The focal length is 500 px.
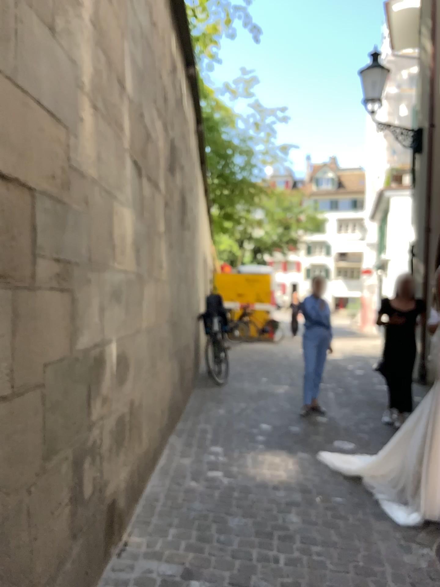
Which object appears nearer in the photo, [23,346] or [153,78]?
[23,346]

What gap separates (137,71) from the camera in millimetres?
3129

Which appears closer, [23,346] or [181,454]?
[23,346]

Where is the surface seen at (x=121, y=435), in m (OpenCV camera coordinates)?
(-0.52, 0.75, 2.60)

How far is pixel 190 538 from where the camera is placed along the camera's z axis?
2584mm

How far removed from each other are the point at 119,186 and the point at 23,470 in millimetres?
1546

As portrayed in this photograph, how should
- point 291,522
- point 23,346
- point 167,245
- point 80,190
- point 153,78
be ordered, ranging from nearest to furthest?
point 23,346 < point 80,190 < point 291,522 < point 153,78 < point 167,245

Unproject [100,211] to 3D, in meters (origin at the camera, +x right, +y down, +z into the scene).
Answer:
(-0.54, -0.36, 2.22)

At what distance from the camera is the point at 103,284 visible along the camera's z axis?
2.25 metres

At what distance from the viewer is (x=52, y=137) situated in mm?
1670

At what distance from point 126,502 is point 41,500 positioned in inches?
46.5

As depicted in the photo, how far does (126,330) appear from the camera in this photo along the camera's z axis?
8.87 ft

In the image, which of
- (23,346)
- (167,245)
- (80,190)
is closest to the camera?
(23,346)

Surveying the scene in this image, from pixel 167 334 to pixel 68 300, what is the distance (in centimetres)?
241

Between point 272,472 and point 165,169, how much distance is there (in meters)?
2.56

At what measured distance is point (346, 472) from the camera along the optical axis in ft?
11.7

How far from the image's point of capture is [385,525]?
2918mm

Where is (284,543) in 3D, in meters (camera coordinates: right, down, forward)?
(0.33, 1.32, 2.61)

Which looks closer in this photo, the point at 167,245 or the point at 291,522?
the point at 291,522

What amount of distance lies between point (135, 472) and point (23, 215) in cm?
195

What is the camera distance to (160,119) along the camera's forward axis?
401 centimetres

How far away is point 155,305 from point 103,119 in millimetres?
1661

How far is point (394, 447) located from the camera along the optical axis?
11.0 feet
